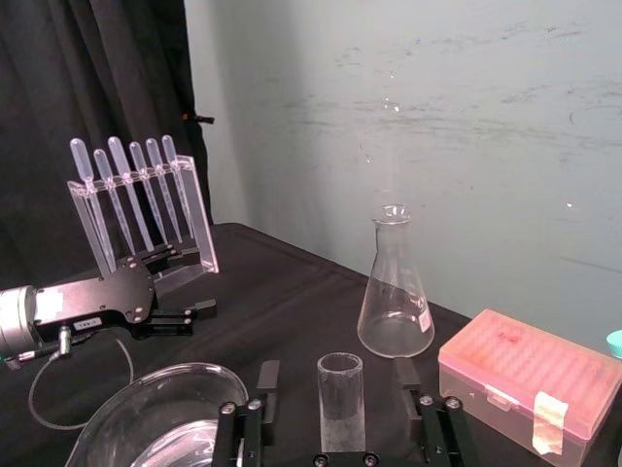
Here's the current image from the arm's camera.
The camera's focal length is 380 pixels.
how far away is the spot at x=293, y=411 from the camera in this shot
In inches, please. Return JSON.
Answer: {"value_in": 14.6}
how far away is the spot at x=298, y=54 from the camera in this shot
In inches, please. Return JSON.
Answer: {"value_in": 36.4}
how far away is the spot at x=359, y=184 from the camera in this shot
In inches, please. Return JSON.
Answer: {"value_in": 36.8}
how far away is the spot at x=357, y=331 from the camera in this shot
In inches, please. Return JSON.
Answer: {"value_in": 18.3}
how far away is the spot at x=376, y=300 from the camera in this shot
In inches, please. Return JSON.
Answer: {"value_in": 16.1}
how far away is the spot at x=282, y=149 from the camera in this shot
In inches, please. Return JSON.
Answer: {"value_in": 44.2}
